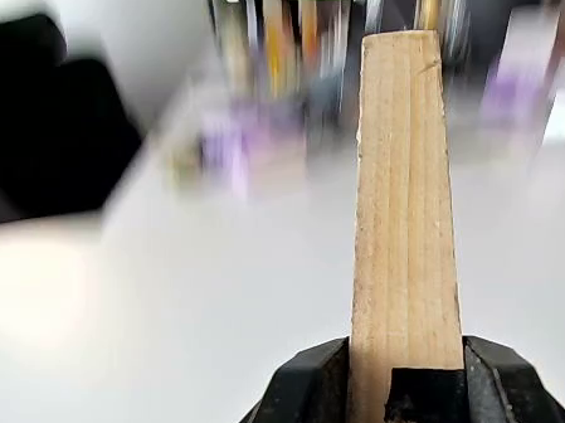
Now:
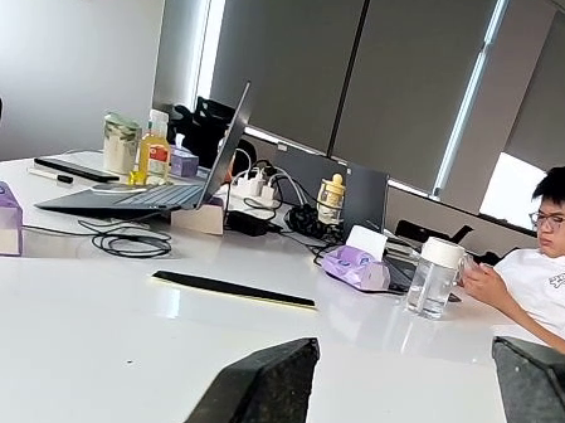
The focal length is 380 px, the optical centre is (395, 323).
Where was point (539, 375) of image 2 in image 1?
on the gripper
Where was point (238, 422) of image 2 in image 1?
on the gripper
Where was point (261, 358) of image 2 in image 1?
on the gripper
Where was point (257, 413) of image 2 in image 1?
on the gripper
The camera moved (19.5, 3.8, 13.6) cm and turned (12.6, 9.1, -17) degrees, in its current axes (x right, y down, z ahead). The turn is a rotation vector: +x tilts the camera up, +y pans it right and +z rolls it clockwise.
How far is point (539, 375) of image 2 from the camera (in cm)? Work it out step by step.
In image 1: it moves with the camera, so can't triangulate
Estimated depth ≈ 7.5 cm
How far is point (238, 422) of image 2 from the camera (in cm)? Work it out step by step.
In image 1: it moves with the camera, so can't triangulate
Estimated depth ≈ 6.2 cm
